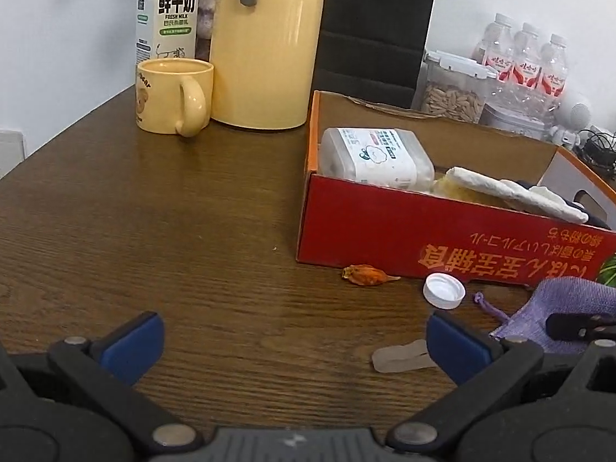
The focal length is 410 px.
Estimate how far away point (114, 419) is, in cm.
6.2
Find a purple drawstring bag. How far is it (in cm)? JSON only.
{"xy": [569, 309], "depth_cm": 24.5}
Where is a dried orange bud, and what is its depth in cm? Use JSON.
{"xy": [367, 275], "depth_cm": 27.9}
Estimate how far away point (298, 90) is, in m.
0.51
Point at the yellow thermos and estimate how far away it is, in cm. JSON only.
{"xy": [266, 27], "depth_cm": 45.5}
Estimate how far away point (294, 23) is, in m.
0.46
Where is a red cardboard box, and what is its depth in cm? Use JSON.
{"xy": [465, 237], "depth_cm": 27.1}
